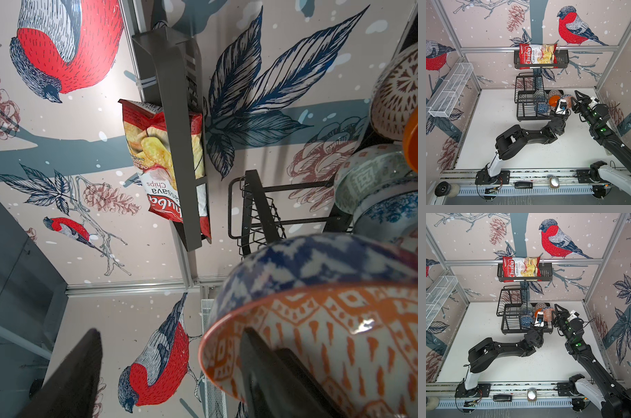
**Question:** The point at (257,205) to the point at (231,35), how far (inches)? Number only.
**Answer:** 11.2

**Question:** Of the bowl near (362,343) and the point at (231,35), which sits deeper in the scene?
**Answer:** point at (231,35)

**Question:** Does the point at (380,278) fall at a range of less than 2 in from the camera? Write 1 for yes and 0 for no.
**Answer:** 0

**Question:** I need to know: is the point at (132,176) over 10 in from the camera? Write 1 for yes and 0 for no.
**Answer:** 1

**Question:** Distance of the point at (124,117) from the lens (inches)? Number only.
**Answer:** 15.8

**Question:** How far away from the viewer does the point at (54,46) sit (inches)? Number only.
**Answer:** 15.0

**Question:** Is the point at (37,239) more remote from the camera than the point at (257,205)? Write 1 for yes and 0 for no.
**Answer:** 1

